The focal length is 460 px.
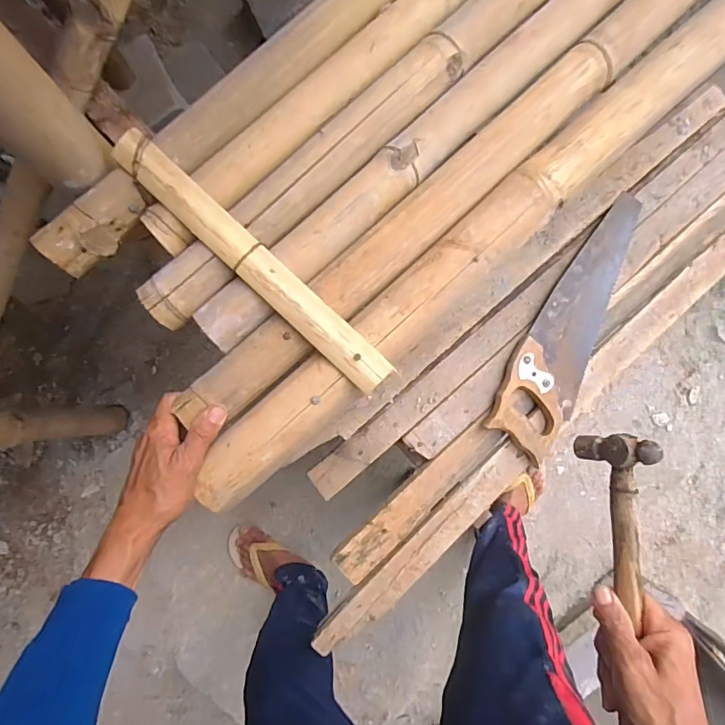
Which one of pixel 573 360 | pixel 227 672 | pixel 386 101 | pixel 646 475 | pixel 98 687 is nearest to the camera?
pixel 98 687

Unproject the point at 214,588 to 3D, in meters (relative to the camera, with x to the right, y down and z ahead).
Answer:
(-0.355, 0.542, 1.100)

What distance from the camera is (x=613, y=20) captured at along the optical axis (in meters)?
0.479

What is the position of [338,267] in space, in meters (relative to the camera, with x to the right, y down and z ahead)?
(-0.023, -0.092, 0.444)

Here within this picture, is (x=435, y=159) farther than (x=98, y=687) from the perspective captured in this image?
Yes

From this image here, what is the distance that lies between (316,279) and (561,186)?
0.851 feet

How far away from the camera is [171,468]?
0.397m

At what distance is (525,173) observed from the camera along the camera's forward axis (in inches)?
17.96

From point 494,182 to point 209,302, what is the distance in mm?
307

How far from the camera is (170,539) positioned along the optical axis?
3.509 ft

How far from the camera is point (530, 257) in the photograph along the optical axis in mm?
762

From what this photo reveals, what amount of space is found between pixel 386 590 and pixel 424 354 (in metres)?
0.373

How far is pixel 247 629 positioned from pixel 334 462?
2.094 feet

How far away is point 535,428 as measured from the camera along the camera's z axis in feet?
2.378

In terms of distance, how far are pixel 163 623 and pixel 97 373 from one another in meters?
0.641

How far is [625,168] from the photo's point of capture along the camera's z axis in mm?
783

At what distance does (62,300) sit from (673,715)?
1415 mm

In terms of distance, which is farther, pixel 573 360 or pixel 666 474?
pixel 666 474

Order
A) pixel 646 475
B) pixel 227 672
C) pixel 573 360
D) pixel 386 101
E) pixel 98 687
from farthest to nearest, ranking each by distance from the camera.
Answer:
pixel 646 475 → pixel 227 672 → pixel 573 360 → pixel 386 101 → pixel 98 687

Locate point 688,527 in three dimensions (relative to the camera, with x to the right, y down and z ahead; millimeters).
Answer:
(883, 446, 1238)

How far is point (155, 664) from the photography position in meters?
1.164

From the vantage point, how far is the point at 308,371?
434mm

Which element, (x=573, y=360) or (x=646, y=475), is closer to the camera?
(x=573, y=360)
